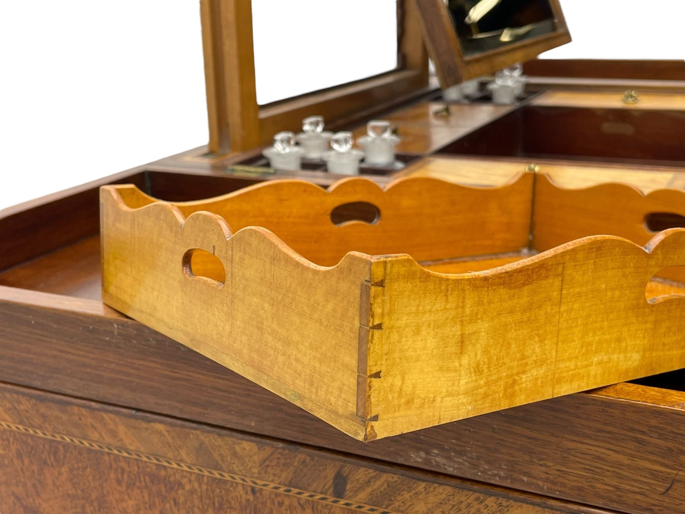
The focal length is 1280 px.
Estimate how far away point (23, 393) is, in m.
0.810
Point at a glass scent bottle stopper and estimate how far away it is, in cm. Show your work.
Pixel: (379, 144)
Endpoints: (378, 120), (379, 165)
Apparent span = √((379 - 378)² + (165 - 120)²) = 45 px
Actual span ≈ 3.8 cm
Depth = focal length · actual span / apparent span = 1280 · 3.8 / 45 = 108.1 cm
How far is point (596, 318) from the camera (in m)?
0.682
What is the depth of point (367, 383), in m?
0.627
